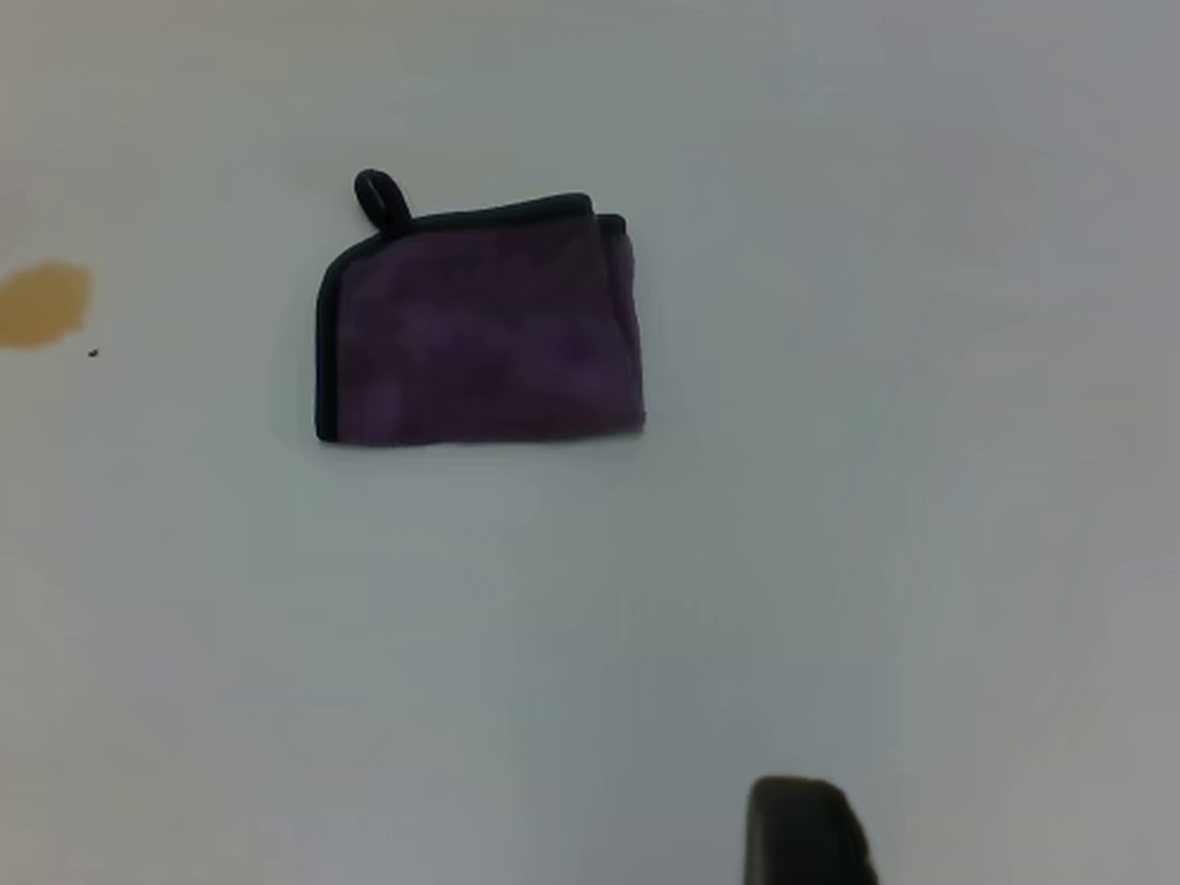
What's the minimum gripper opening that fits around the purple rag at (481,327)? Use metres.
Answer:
Best guess: 0.126 m.
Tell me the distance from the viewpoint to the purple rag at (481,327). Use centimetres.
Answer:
The camera is 57.5 cm from the purple rag at (481,327).
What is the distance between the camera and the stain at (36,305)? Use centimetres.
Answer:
Its depth is about 59.6 cm.
